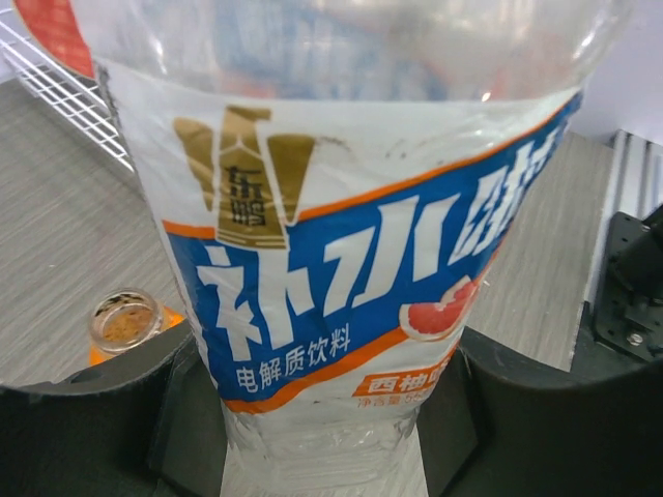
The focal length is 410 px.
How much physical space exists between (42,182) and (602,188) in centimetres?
66.0

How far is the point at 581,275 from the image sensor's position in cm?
43.3

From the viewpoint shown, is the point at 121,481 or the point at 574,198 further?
the point at 574,198

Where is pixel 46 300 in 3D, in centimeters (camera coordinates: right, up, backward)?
(-23.7, -4.1, -33.3)

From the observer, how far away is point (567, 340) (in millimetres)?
382

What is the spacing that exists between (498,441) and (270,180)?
58 millimetres

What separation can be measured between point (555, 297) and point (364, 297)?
41.6cm

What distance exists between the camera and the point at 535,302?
40.3cm

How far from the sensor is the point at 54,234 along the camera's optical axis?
14.61 inches

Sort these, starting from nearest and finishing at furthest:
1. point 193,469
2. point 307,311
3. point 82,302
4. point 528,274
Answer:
point 307,311 < point 193,469 < point 82,302 < point 528,274

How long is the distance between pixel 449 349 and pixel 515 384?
0.054 ft

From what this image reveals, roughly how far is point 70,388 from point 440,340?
0.201ft

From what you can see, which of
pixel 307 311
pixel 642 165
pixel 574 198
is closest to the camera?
pixel 307 311

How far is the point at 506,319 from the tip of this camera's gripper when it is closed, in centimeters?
29.5

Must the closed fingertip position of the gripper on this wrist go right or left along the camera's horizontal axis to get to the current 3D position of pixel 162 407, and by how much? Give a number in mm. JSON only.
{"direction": "left", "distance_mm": 30}

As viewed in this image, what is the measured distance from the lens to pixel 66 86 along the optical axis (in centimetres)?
48.0

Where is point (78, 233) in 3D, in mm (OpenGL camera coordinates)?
(-237, 16, -376)

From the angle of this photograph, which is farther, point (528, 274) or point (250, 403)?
point (528, 274)

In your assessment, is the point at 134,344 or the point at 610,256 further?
the point at 610,256

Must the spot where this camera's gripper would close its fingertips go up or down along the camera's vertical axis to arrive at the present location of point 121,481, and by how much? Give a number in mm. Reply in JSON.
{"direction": "down", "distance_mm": 21}

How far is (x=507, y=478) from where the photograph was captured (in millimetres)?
71

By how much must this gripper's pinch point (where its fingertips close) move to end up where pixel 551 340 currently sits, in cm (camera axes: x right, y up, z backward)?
(20.9, -6.6, -23.0)

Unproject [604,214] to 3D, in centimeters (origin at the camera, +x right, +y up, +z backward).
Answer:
(33.6, 4.4, -49.8)

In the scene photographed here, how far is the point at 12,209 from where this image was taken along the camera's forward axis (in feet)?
1.249

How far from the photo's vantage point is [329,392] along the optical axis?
78 mm

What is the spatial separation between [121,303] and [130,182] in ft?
0.782

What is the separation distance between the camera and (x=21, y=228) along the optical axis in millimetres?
370
